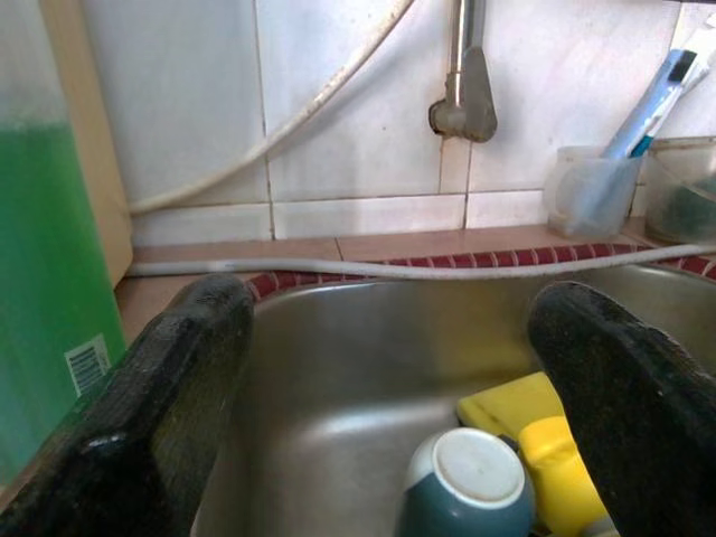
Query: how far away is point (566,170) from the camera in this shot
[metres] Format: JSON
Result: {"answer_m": 0.406}
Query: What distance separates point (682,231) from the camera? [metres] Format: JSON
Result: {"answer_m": 0.388}
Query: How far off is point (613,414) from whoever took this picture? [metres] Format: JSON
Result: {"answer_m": 0.075}
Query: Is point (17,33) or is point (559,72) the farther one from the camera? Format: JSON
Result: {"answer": "point (559,72)"}
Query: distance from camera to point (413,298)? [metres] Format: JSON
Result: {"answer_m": 0.369}
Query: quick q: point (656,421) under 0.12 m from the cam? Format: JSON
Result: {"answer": true}
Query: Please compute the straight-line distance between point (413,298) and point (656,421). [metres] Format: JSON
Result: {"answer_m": 0.303}
